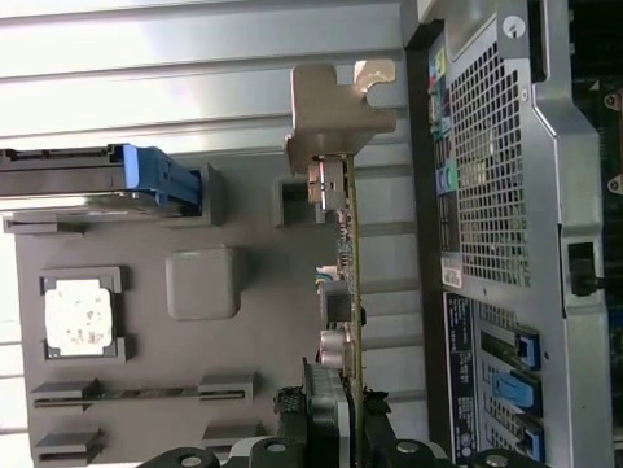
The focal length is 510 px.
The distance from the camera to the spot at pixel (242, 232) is 350 mm.
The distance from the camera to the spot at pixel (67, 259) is 343 mm.
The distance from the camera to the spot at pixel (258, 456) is 98 mm.
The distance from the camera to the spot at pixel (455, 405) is 341 mm.
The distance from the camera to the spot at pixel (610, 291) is 342 mm.
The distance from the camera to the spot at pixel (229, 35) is 355 mm.
